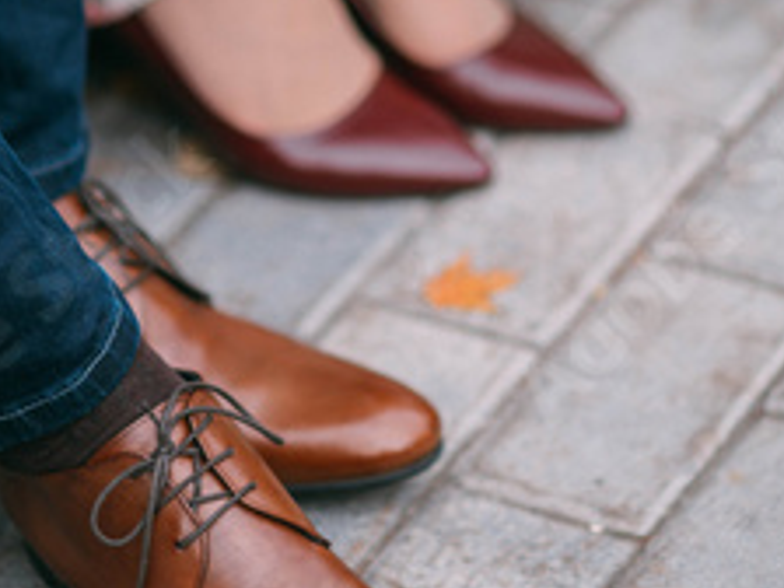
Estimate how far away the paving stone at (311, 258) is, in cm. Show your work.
Opposite edges: (185, 234), (402, 234)
Actual size ≈ 11.9 cm
Apparent size = 402 - 185 = 217 px
Focal length ≈ 4280 px
Distance = focal length × actual size / apparent size = 4280 × 11.9 / 217 = 234.7 cm
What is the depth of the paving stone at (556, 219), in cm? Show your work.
Opposite edges: (368, 295), (703, 135)
Actual size ≈ 20.5 cm
Apparent size = √((703 - 368)² + (295 - 135)²) = 371 px
Distance = focal length × actual size / apparent size = 4280 × 20.5 / 371 = 236.5 cm
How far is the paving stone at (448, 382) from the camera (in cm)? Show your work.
Opposite edges: (350, 311), (480, 424)
Actual size ≈ 9.1 cm
Apparent size = √((480 - 350)² + (424 - 311)²) = 172 px
Distance = focal length × actual size / apparent size = 4280 × 9.1 / 172 = 226.4 cm
